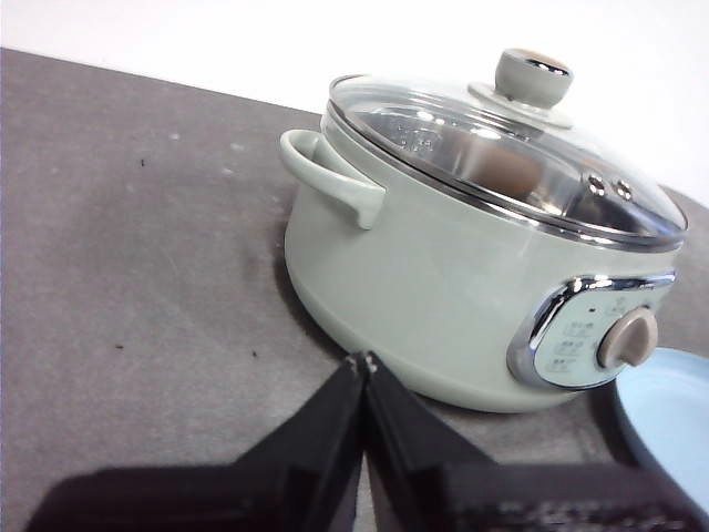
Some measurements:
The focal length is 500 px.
Q1. If the hand sits mid-frame, which side of it, left or right, has less room to spare because of the plate seen at (x=663, y=394)?
1. right 2. left
A1. 1

Q2. Is it true that the part of the plate seen at (x=663, y=394) is anywhere but the right half of the image?
1. yes 2. no
A2. 2

Q3. Bucketing x into two bins where bin 0 is the right half, which does the knob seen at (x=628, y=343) fall in, column 1 or column 0?
1. column 1 2. column 0
A3. 2

